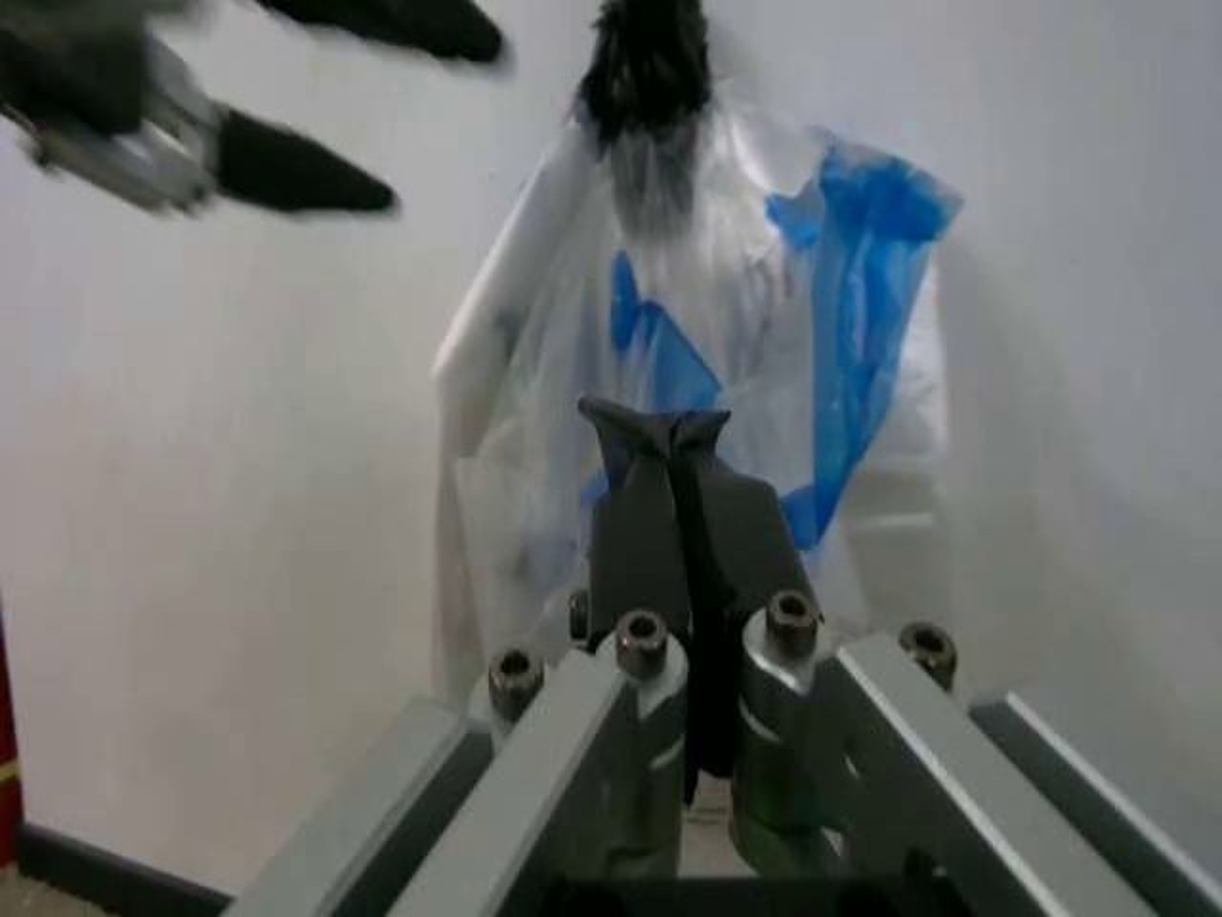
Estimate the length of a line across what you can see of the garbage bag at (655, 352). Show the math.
True size ~ 26.9 cm
Edges: (443, 344), (941, 363)
Apparent size = sqrt((941 - 443)**2 + (363 - 344)**2) = 498 px
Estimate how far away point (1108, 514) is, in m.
0.347
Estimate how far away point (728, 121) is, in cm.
36.7
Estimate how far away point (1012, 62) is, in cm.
34.4
